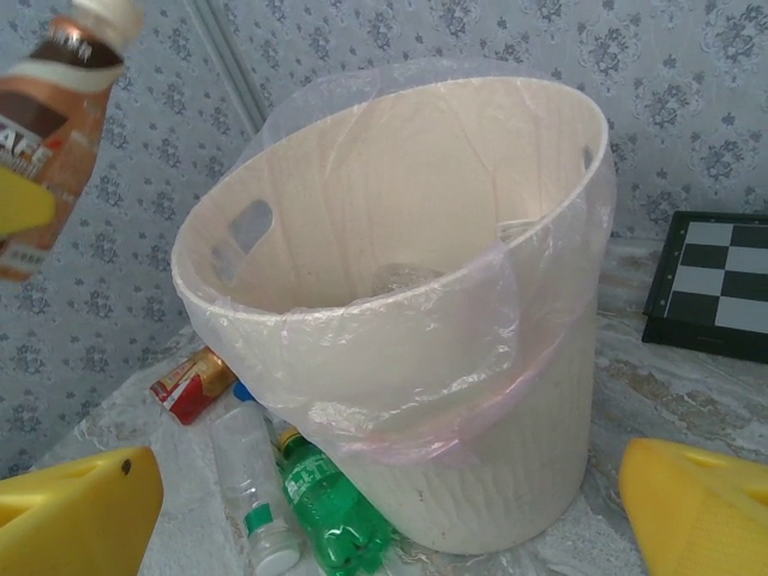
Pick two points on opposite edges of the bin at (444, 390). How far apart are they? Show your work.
Physical size: about 33.2 cm
Opposite edges: (363, 493), (412, 61)
Size in the image = sqrt((412 - 363)^2 + (493 - 61)^2) = 435 px
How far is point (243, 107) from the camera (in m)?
0.85
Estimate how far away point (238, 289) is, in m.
0.34
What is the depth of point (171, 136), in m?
0.76
